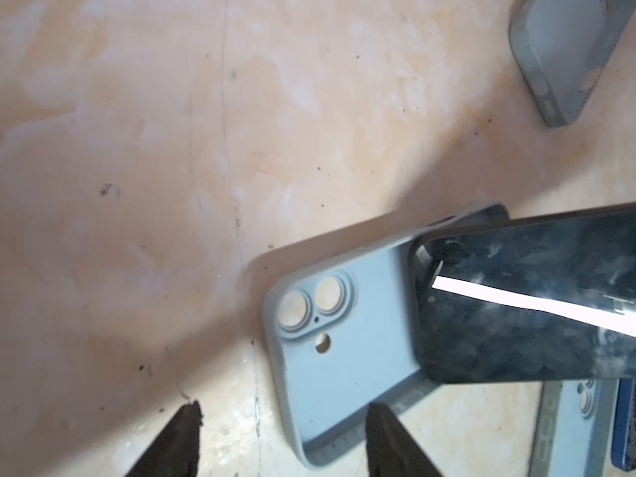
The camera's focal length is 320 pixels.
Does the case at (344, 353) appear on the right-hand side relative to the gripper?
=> Yes.
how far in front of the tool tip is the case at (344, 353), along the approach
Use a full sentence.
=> The case at (344, 353) lies ahead of the gripper tips, along the gripper axis, by 43mm.
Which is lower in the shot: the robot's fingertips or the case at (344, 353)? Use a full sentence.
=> In the shot, the robot's fingertips appear lower than the case at (344, 353).
